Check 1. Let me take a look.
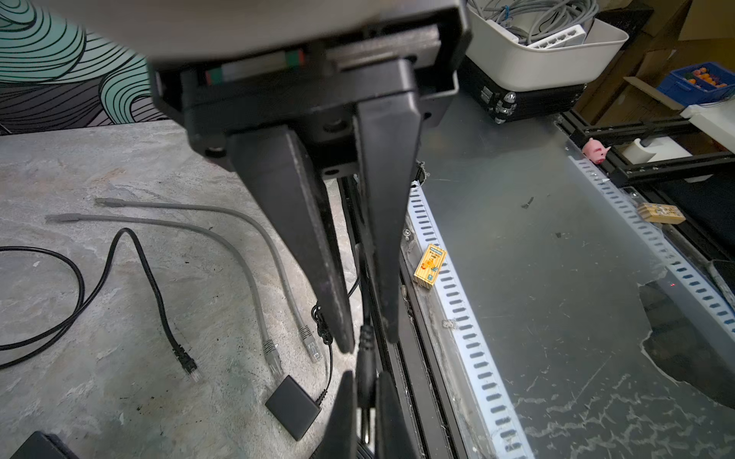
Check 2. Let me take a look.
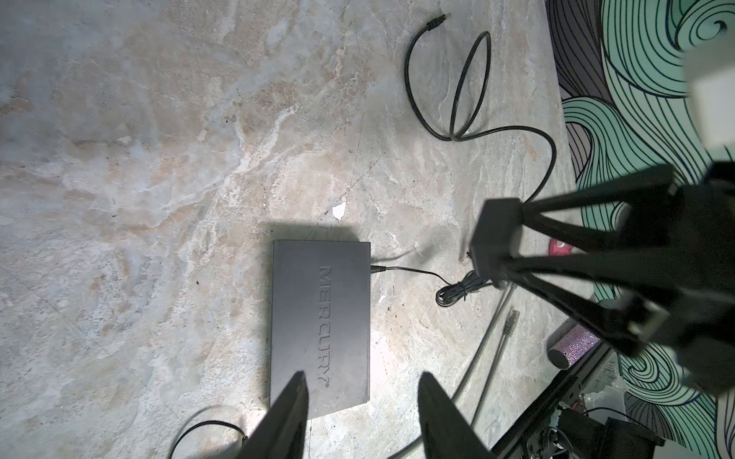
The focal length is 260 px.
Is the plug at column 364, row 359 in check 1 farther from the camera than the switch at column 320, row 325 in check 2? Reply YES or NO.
NO.

